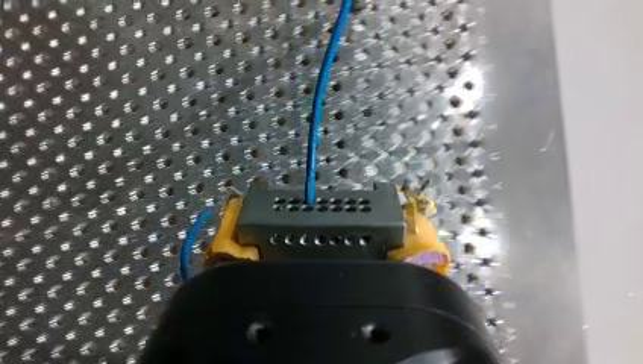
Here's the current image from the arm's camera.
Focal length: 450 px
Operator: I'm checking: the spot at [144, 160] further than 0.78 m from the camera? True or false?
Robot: false
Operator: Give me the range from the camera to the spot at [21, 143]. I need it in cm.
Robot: 31.5
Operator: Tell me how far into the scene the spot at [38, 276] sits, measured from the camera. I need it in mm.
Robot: 311
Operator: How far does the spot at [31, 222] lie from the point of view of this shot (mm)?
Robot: 313
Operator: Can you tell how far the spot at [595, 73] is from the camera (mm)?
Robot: 315
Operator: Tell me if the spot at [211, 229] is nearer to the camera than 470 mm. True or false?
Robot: true
